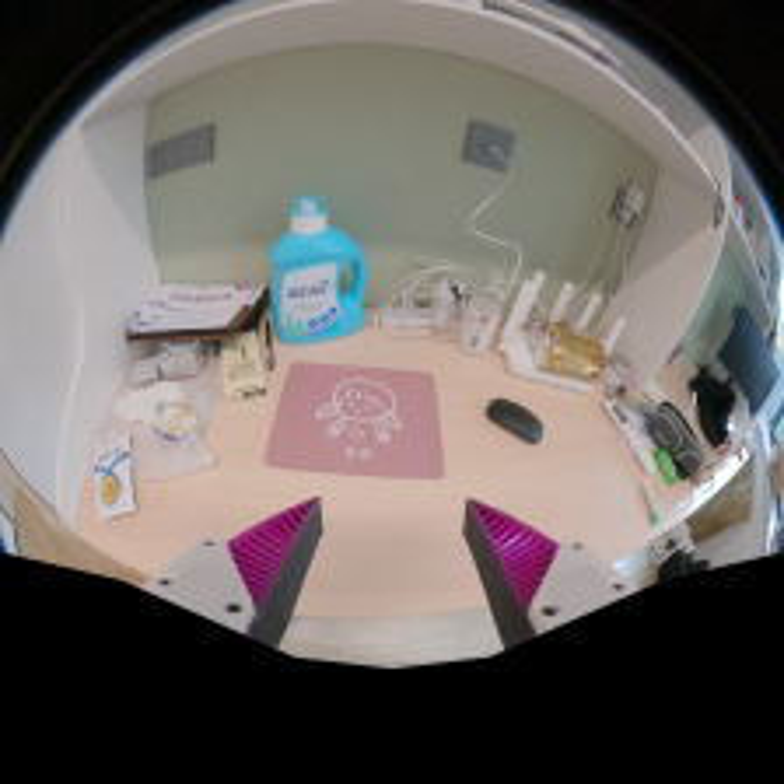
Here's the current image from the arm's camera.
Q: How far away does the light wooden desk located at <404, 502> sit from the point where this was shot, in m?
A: 0.395
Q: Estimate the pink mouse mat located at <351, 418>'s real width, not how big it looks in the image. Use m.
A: 0.256
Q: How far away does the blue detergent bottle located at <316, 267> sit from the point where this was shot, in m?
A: 0.464
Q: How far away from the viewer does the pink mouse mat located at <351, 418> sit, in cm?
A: 47.6
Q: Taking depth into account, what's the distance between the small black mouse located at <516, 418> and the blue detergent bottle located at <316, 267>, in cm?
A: 41.5
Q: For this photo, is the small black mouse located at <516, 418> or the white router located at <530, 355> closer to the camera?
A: small black mouse
